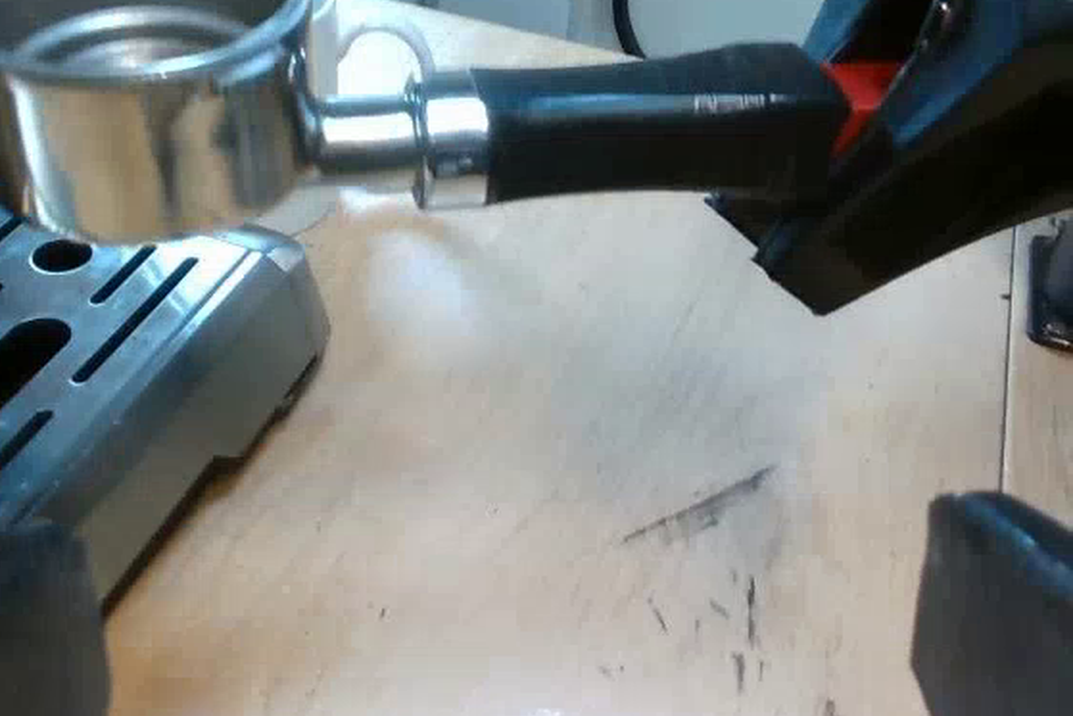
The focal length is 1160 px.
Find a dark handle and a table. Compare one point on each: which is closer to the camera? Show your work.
Dark handle: pixel (649, 127), depth ~ 22.2 cm
Table: pixel (613, 480), depth ~ 40.1 cm
Depths: 22.2 < 40.1
Closer: dark handle
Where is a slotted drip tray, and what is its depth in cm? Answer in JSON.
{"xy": [18, 367], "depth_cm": 35.4}
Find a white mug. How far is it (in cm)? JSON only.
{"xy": [340, 45], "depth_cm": 47.5}
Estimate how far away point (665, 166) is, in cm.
22.6
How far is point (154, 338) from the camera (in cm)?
35.4
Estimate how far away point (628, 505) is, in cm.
39.3
